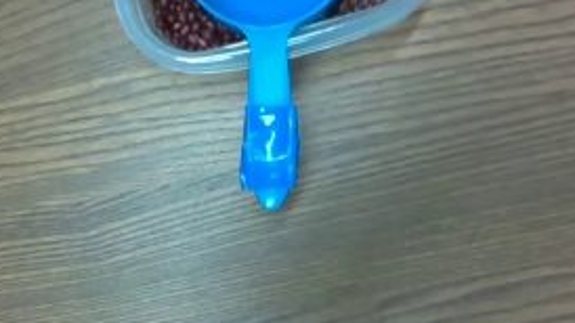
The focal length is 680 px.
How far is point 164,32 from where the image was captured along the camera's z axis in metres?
0.375

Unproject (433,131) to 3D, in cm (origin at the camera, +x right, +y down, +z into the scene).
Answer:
(7.9, -1.7, 41.4)

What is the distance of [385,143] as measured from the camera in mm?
414

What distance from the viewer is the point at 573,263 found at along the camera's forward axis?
0.416 metres

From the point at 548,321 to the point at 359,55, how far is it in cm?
18.2

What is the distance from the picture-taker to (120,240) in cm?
41.2

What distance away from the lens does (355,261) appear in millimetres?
414

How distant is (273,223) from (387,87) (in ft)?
0.333

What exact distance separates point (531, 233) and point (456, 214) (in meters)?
0.041

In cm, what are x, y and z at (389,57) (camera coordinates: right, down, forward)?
(5.5, -5.9, 41.3)

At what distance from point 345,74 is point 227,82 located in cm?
6.8

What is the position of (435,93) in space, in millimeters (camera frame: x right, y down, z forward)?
(80, -38, 414)

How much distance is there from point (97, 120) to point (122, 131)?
0.017m

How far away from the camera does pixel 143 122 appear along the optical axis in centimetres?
41.1

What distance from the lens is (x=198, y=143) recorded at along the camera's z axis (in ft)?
1.350

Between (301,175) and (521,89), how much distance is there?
0.128 metres

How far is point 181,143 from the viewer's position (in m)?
0.411

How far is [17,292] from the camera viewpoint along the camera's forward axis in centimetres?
41.1
